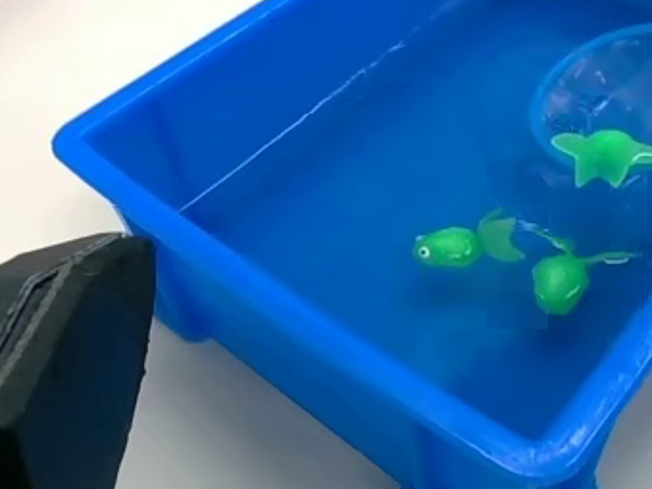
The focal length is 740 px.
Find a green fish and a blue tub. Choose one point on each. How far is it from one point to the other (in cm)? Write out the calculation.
Green fish: at (608, 154), depth: about 24.2 cm
Blue tub: at (345, 124), depth: about 30.1 cm
Difference in the image plane: about 9.1 cm
Depth difference = 30.1 - 24.2 = 5.9 cm
Straight-line distance = sqrt(difference in the image plane^2 + depth difference^2) = sqrt(9.1^2 + 5.9^2) = 10.8 cm
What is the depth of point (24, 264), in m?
0.08
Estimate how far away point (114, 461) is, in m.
0.08
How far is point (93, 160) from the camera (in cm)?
21.3
